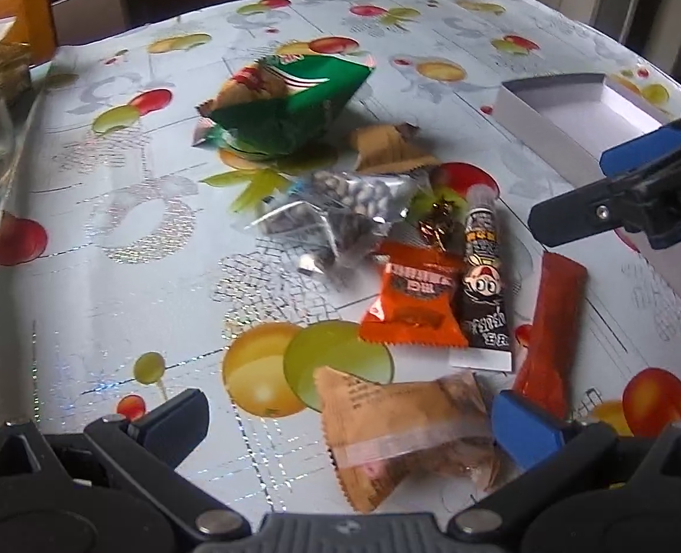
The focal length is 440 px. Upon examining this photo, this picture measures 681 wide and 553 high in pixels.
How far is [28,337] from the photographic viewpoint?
22.3 centimetres

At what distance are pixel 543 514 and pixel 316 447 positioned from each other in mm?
159

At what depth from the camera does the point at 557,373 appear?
0.216 m

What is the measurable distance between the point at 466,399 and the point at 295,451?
0.281ft

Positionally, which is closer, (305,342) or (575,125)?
(305,342)

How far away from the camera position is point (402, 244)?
0.883 ft

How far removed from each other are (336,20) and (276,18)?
0.298 feet

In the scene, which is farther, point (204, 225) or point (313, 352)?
point (204, 225)

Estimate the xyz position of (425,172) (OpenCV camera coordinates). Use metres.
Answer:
(0.063, -0.078, 0.316)

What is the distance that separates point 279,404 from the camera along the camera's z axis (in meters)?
0.216

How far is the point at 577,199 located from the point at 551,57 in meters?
0.509

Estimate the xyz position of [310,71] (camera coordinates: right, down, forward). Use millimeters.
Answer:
(-22, -152, 299)

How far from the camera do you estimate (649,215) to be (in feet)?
0.343

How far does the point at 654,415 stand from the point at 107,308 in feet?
1.128

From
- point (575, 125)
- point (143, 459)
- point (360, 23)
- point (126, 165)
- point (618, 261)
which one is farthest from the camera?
point (360, 23)

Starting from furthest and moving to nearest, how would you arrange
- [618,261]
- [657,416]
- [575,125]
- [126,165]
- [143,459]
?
[575,125] > [126,165] > [618,261] > [657,416] > [143,459]

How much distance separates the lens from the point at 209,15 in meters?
0.588

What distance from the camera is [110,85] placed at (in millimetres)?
443

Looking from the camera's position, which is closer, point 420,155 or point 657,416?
point 657,416

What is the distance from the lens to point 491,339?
234 millimetres

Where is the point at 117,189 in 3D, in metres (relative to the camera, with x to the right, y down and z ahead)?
(-0.181, -0.072, 0.319)

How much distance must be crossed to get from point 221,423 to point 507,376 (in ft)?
0.509

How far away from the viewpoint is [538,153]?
0.352m
